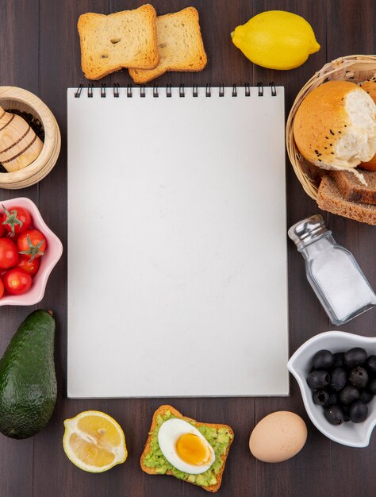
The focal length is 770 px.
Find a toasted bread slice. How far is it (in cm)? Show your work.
Location: (185, 476)
Edge pixels: (149, 433), (224, 464)
Size in the image = √((224 - 149)² + (464 - 433)²) = 81 px
Physical size ≈ 7.8 cm
Depth = focal length · physical size / size in the image = 770 · 7.8 / 81 = 74.1 cm
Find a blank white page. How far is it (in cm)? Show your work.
Location: (177, 244)
Edge pixels: (174, 90), (179, 394)
Size in the image = √((179 - 174)² + (394 - 90)²) = 304 px
Physical size ≈ 29.9 cm
Depth = focal length · physical size / size in the image = 770 · 29.9 / 304 = 75.7 cm
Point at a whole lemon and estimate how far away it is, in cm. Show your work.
Location: (276, 40)
Edge pixels: (232, 36), (318, 44)
Size in the image = √((318 - 232)² + (44 - 36)²) = 86 px
Physical size ≈ 8.1 cm
Depth = focal length · physical size / size in the image = 770 · 8.1 / 86 = 72.5 cm
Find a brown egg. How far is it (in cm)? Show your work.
Location: (278, 437)
Edge pixels: (251, 452), (304, 421)
Size in the image = √((304 - 251)² + (452 - 421)²) = 61 px
Physical size ≈ 5.7 cm
Depth = focal length · physical size / size in the image = 770 · 5.7 / 61 = 72.0 cm
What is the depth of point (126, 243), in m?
0.753
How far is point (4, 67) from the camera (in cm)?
76.0
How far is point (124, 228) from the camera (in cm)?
75.3
